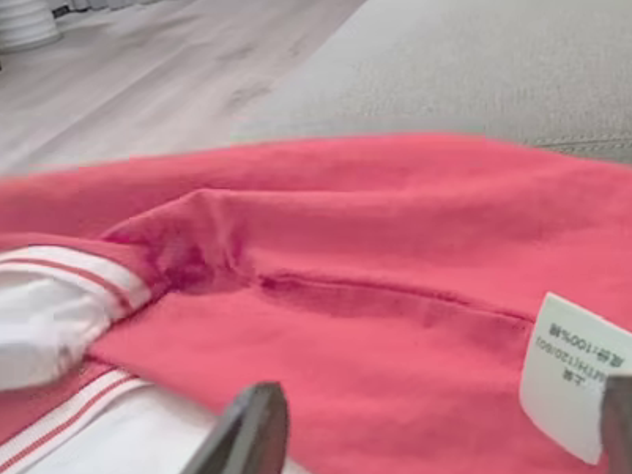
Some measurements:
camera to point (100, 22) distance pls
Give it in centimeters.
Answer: 361.1
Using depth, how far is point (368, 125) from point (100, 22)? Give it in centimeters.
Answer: 325.9
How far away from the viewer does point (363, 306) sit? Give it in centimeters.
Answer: 24.3
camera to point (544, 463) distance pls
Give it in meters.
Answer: 0.171
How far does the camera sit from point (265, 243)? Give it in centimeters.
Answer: 28.4
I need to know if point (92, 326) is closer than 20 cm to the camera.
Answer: no
